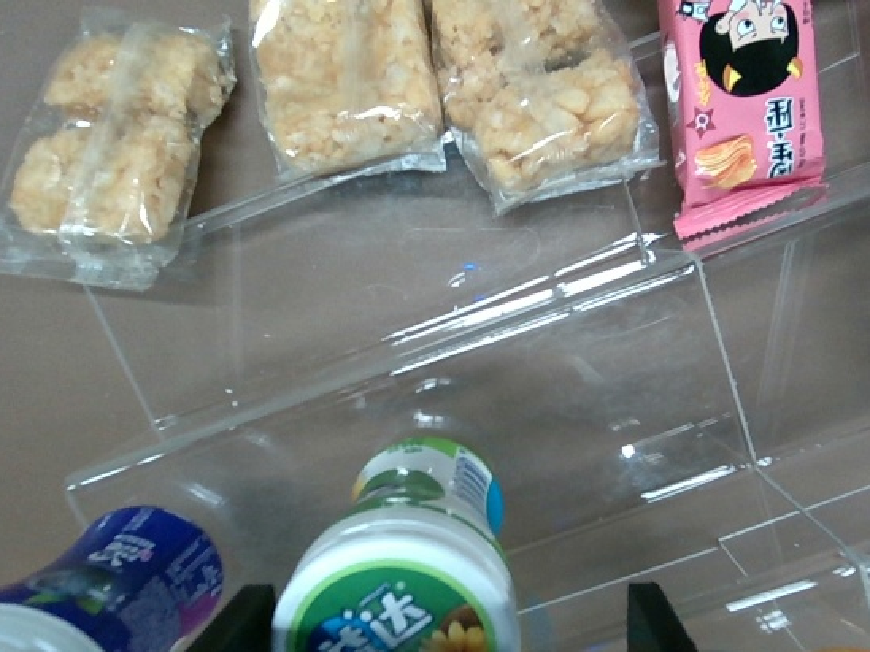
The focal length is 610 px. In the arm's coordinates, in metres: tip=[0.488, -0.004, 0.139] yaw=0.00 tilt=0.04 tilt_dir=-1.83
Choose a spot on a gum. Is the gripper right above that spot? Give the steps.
Gum: pixel (397, 636)
Going straight down, the gripper lands at: (457, 591)
Offset right in the image ≈ -0.011 m
Offset up in the image ≈ 0.002 m
Image right, in the arm's axes = (cos(yaw), sin(yaw)) = (cos(0.00), sin(0.00)) = (1.000, 0.000)
Image up, in the arm's axes = (-sin(yaw), cos(yaw)) = (0.000, 1.000)
Move = offset right * image right + offset up * image up = -0.011 * (1.000, 0.000) + 0.002 * (0.000, 1.000) = (-0.011, 0.002) m
Goal = tip + move = (0.488, -0.004) + (-0.011, 0.002) = (0.477, -0.002) m
Distance to move = sqrt((-0.011)^2 + 0.002^2) = 0.011 m
Lined up (within 0.02 m)? 0.011 < 0.02, so yes
